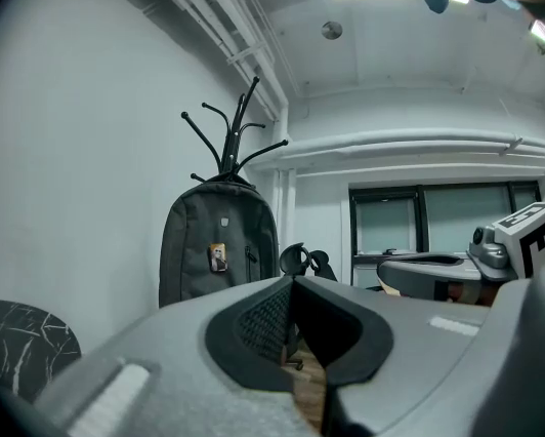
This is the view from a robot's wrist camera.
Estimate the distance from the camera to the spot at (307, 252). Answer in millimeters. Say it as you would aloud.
one thousand forty-nine millimetres

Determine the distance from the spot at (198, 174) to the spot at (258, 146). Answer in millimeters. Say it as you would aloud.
one thousand one hundred twenty-two millimetres

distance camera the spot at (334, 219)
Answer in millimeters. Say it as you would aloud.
one thousand six hundred fifty-six millimetres

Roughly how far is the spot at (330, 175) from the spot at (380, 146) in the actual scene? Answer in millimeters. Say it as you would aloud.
six hundred ninety-one millimetres

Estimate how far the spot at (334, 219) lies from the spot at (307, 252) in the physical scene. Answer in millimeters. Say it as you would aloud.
seven hundred ninety-three millimetres

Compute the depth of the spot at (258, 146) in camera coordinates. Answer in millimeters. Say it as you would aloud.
one thousand nine hundred ninety-three millimetres

